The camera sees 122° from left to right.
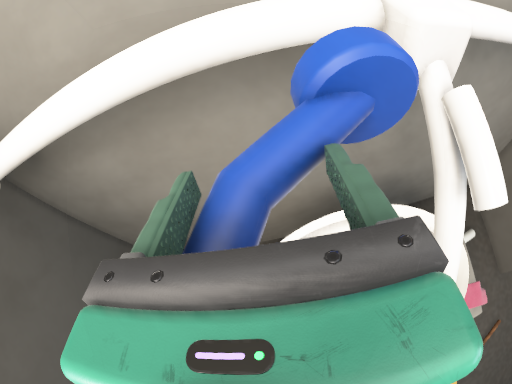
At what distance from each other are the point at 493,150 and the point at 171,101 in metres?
0.601

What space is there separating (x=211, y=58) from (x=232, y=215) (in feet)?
0.795

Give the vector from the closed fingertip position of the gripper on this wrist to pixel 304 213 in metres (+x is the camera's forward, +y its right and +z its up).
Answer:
(1.158, 0.266, -0.132)

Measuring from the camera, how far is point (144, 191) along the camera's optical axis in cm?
84.0

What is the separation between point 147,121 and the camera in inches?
21.64

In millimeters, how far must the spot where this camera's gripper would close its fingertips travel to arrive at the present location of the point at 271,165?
20

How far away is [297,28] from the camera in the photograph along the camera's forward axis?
25.0cm

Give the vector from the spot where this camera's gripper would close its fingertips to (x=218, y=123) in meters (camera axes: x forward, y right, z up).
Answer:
(0.457, -0.100, 0.166)

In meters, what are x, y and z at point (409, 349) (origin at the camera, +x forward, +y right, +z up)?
(0.032, 0.029, -0.030)

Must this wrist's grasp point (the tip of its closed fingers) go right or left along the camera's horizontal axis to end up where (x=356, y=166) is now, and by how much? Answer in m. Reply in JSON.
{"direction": "right", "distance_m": 0.048}

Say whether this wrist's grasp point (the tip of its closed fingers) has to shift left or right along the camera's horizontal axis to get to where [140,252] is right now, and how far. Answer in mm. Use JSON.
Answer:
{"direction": "left", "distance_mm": 50}

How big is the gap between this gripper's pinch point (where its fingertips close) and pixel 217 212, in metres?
0.043

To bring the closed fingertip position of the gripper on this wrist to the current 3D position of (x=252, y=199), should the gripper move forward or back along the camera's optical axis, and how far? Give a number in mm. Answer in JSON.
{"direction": "back", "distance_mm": 23}

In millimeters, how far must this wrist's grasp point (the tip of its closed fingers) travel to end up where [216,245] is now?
57

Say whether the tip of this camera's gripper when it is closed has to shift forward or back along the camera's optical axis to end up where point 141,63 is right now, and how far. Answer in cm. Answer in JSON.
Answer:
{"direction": "forward", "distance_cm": 10.9}

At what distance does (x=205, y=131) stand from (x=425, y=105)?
52.2 cm

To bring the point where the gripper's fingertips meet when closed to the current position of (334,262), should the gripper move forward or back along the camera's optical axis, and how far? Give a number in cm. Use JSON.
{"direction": "back", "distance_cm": 9.6}

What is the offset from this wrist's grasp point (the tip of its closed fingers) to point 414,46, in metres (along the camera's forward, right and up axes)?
(0.060, 0.192, 0.164)

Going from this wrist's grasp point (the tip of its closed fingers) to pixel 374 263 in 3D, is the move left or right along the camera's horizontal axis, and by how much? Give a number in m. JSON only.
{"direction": "right", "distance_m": 0.027}

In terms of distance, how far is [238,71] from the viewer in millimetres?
475
